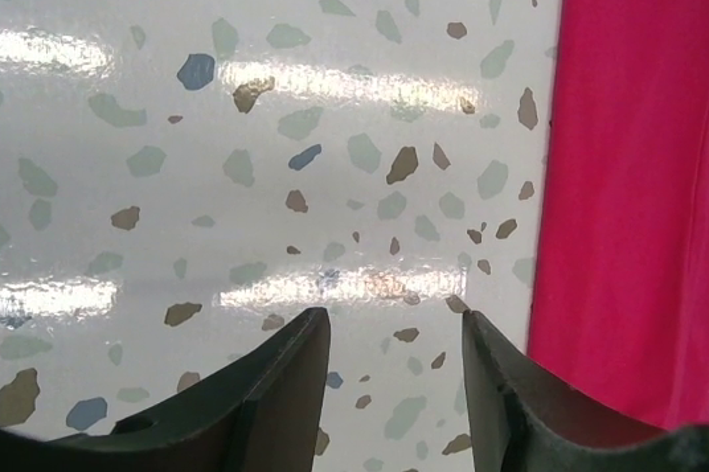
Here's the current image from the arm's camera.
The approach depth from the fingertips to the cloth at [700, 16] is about 0.21 m.
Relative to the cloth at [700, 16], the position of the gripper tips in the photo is lower.
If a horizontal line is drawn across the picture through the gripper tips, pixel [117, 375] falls below it.
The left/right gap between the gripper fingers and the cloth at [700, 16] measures 0.17 m right.
